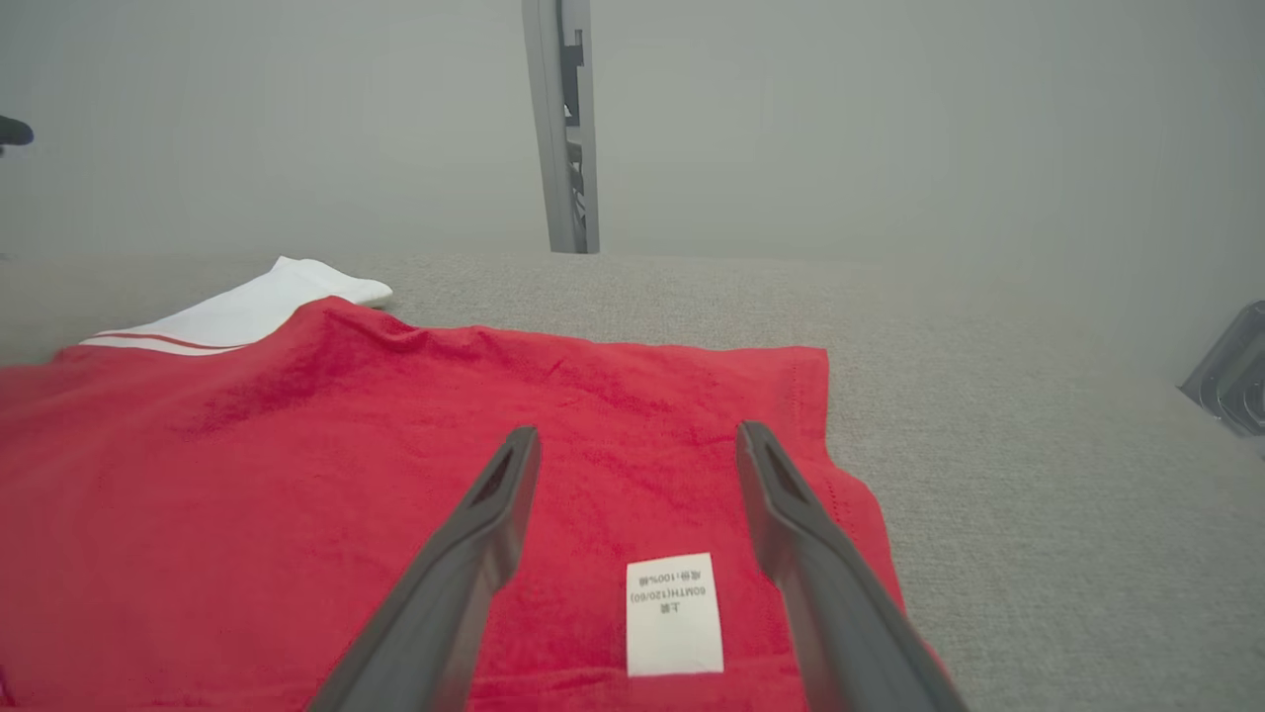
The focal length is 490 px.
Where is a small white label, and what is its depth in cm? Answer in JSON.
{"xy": [674, 613], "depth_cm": 13.7}
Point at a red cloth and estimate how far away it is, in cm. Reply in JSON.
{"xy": [246, 494], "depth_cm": 18.8}
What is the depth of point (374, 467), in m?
0.196
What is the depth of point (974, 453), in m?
0.213
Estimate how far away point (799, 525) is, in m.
0.075
